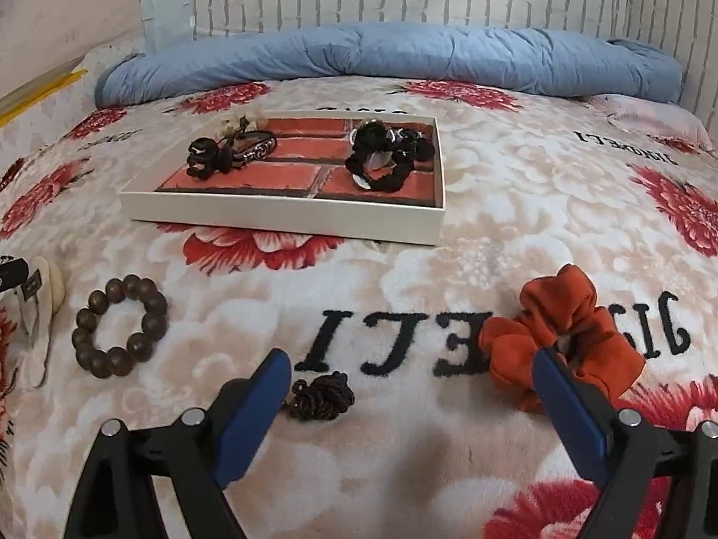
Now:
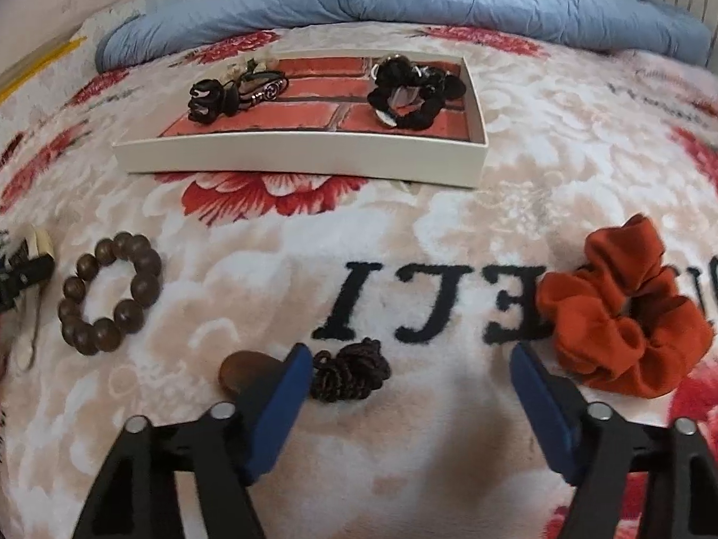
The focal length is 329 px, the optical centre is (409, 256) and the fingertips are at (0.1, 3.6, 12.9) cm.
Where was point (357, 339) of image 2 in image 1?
[329, 372]
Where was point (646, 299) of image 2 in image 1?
[582, 336]
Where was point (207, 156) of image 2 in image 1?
[205, 212]
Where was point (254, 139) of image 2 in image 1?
[246, 202]
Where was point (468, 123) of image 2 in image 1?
[434, 184]
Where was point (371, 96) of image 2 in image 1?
[349, 162]
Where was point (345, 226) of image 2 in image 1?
[324, 279]
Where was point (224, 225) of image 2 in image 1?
[221, 276]
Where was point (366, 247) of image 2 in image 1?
[341, 298]
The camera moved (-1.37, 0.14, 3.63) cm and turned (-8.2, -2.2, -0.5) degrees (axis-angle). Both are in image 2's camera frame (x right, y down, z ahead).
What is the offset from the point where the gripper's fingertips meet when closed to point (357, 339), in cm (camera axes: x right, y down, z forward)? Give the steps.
In image 1: (329, 372)
Lens distortion: too large to triangulate
Depth ≈ 14.1 cm
Right of the camera ≈ -2.3 cm
Down from the camera ≈ 3.7 cm
Offset = (right, down, depth) - fingertips = (-2.3, 3.7, 14.1) - (0.1, 3.6, 12.9) = (-2.4, 0.1, 1.2) cm
Between the fingers? maybe
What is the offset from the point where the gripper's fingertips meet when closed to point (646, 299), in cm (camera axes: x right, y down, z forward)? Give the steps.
In image 1: (582, 336)
Lens distortion: too large to triangulate
Depth ≈ 13.7 cm
Right of the camera ≈ 12.3 cm
Down from the camera ≈ 2.2 cm
Offset = (right, down, depth) - fingertips = (12.3, 2.2, 13.7) - (0.1, 3.6, 12.9) = (12.2, -1.4, 0.8) cm
Between the fingers? no
